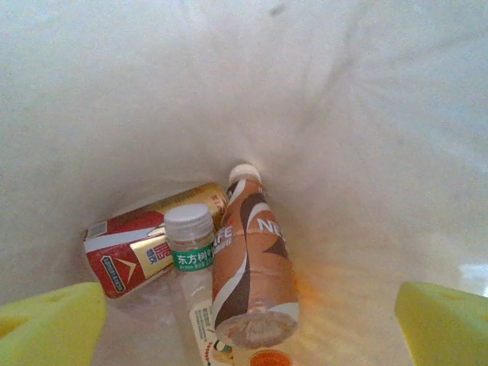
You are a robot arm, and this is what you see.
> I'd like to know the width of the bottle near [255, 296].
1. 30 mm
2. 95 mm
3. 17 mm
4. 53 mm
4
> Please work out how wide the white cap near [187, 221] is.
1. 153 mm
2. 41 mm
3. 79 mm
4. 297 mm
2
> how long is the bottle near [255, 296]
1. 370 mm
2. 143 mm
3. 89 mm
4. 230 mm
2
